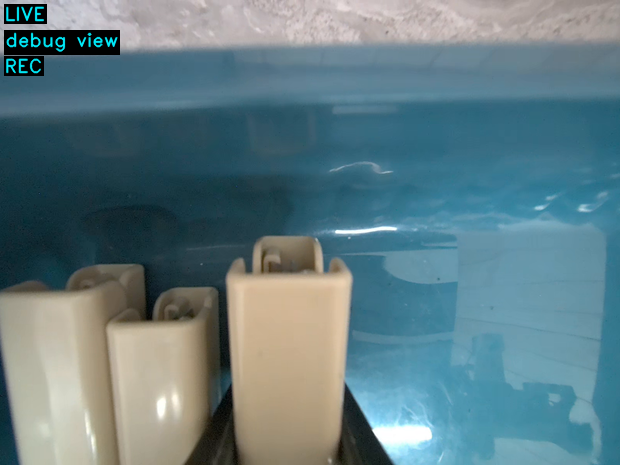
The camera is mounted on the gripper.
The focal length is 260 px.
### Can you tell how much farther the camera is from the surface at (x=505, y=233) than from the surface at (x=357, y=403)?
33 mm.

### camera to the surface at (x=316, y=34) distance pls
103 mm.

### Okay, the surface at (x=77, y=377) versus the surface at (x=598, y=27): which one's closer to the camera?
The surface at (x=77, y=377).

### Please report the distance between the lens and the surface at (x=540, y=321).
116 mm.

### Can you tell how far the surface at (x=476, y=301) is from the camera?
113 mm.

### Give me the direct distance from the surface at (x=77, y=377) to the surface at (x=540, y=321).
165 mm.

